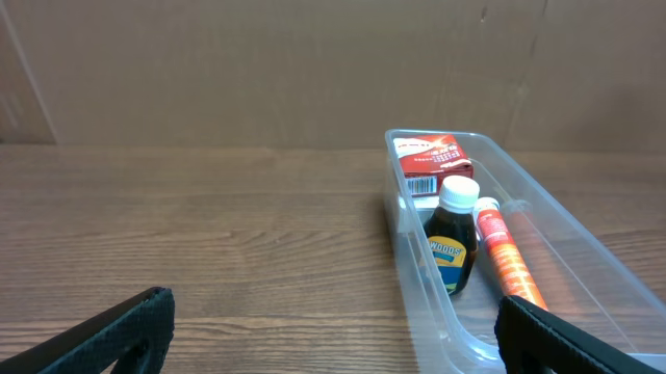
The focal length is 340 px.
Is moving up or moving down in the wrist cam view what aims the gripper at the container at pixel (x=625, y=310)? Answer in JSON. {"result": "down"}
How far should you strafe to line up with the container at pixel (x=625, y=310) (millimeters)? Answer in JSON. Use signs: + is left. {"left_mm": -183}
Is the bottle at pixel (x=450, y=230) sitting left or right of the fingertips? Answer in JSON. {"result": "right"}
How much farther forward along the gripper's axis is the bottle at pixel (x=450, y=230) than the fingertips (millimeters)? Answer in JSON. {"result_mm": 170}
